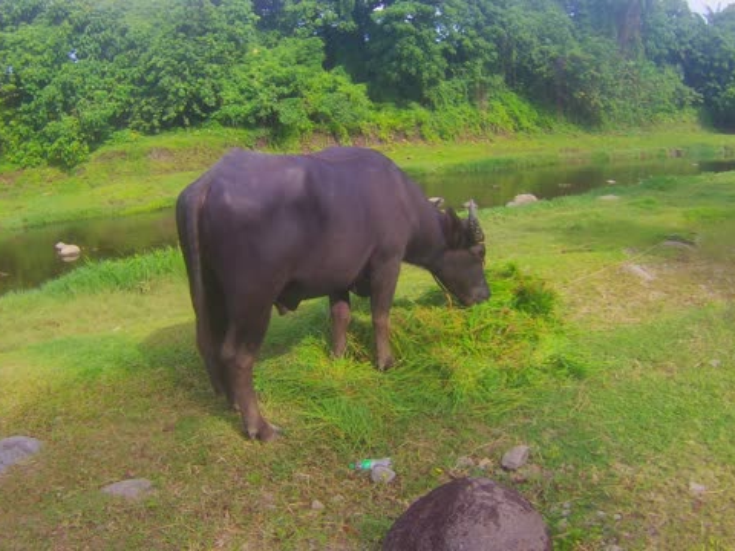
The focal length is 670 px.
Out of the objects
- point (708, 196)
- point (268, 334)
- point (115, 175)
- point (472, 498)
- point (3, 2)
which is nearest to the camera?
point (472, 498)

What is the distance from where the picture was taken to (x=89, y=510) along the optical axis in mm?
3650

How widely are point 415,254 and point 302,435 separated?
2.01 metres

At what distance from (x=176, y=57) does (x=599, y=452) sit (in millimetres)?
25513

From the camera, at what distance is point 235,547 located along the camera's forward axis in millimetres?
3402

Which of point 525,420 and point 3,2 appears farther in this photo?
point 3,2

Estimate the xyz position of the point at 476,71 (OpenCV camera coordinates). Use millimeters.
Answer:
(5938, -11121, 36835)

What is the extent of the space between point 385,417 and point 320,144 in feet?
84.0

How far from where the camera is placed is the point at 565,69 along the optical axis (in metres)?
39.5

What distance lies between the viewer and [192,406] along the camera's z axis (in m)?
4.81

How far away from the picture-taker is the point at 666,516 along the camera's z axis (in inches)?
137

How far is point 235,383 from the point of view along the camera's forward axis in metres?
4.28

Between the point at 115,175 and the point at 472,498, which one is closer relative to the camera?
the point at 472,498

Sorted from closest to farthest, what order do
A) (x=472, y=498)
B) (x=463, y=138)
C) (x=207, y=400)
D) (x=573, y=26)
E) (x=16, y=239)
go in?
(x=472, y=498)
(x=207, y=400)
(x=16, y=239)
(x=463, y=138)
(x=573, y=26)

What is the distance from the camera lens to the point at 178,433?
14.5 feet

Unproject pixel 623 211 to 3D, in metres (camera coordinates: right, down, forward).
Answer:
(4.70, -1.17, 12.52)

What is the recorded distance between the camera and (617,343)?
5482mm

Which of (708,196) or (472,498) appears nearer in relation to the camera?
(472,498)

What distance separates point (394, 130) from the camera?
32.5 m

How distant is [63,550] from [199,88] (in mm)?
24843

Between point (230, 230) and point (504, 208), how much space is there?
11677mm

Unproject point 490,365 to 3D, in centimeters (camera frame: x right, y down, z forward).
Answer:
(89, 65, 492)

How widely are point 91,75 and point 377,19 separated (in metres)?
14.3
